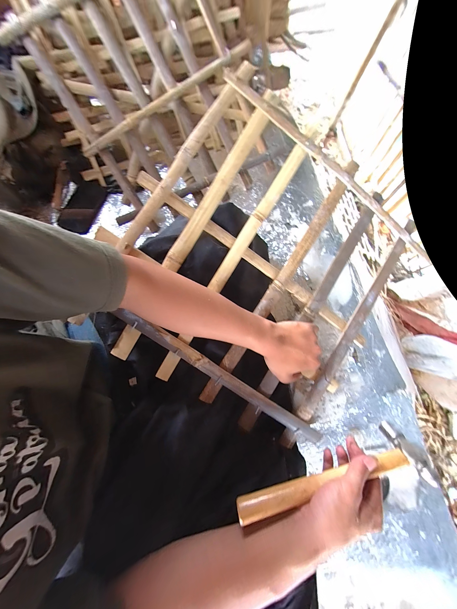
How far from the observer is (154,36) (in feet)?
1.58

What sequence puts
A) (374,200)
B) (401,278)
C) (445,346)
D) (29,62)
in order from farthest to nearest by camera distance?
(401,278) > (445,346) > (29,62) > (374,200)

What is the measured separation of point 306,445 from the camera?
0.46m

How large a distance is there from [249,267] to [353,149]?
1747 mm

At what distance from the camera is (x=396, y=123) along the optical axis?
1.05m

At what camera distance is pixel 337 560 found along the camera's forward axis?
1.334ft

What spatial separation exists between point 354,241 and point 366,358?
305 mm

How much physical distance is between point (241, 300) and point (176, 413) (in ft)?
0.76

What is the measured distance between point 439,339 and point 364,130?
1428 mm

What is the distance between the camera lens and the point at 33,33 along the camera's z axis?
1.526ft

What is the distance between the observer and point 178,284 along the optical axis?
28.7cm

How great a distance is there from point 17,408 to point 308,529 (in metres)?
0.34

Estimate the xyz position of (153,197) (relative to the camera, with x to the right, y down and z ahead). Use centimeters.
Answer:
(-12.5, -17.7, 33.1)

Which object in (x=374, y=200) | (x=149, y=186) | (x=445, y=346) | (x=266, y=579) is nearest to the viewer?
(x=266, y=579)

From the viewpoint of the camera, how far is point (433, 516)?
0.43 metres

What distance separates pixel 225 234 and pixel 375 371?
0.50 metres

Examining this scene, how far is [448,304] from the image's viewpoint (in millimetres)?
815

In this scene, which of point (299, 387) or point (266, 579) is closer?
point (266, 579)

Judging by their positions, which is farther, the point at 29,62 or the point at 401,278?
the point at 401,278

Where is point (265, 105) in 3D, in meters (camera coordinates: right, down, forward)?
(0.065, -0.346, 0.346)

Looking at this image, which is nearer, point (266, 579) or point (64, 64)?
point (266, 579)

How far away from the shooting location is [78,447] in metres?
0.26

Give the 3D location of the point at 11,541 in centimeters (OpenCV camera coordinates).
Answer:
(-18.7, 20.5, 17.2)
